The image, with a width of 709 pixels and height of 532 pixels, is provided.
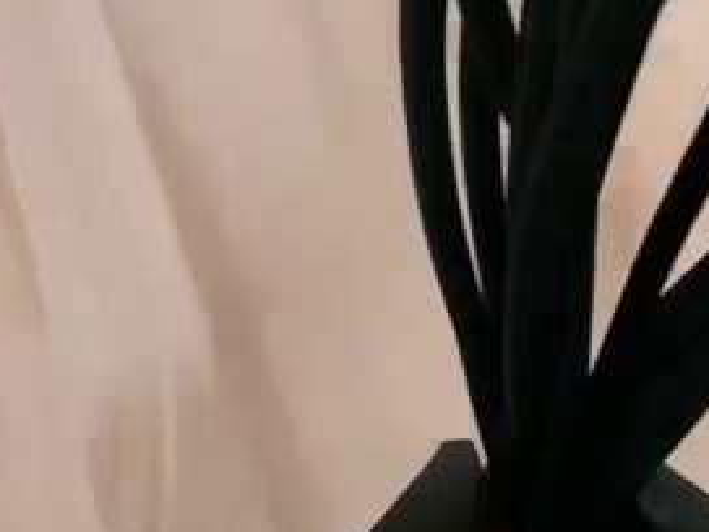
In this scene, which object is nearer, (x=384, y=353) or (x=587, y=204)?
(x=587, y=204)

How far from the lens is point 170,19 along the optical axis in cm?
31.5

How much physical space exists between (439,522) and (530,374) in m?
0.018

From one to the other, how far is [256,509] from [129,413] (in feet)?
0.162

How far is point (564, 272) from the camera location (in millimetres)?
80

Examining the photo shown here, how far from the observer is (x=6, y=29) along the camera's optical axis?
1.054ft

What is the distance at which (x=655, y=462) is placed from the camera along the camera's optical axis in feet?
0.266

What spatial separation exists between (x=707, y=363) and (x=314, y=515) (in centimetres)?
18.4

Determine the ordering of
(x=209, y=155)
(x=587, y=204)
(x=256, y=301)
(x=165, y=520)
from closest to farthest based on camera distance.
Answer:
(x=587, y=204) < (x=165, y=520) < (x=256, y=301) < (x=209, y=155)

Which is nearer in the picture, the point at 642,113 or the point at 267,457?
the point at 267,457

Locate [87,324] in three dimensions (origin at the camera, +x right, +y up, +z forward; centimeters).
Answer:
(-8.2, -1.9, 27.4)

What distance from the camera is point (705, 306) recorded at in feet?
0.243

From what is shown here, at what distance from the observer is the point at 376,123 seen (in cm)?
28.8

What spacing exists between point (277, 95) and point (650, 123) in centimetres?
12.6

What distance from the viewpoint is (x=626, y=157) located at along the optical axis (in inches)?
10.71

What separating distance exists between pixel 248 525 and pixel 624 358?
0.607ft

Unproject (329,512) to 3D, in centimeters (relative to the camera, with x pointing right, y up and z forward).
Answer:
(-0.7, -7.1, 24.2)

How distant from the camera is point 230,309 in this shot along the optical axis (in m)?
0.270

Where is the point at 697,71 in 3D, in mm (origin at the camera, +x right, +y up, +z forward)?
(117, 66, 281)

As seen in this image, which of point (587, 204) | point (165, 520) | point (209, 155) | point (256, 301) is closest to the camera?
point (587, 204)

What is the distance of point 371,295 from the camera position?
266 mm

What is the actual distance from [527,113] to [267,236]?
205 millimetres

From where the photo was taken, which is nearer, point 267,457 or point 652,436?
point 652,436
